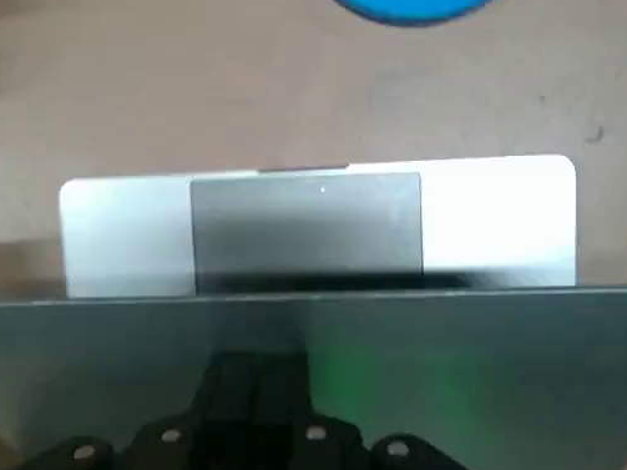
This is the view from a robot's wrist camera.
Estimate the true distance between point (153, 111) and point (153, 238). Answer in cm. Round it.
Roughly 8 cm.
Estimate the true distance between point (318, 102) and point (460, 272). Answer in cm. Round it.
Roughly 13 cm.
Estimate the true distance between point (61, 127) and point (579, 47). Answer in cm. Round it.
Roughly 31 cm.
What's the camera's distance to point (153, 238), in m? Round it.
Roughly 0.30 m.
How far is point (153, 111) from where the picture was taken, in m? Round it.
Roughly 0.29 m.
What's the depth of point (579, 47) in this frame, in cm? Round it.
Roughly 28 cm.
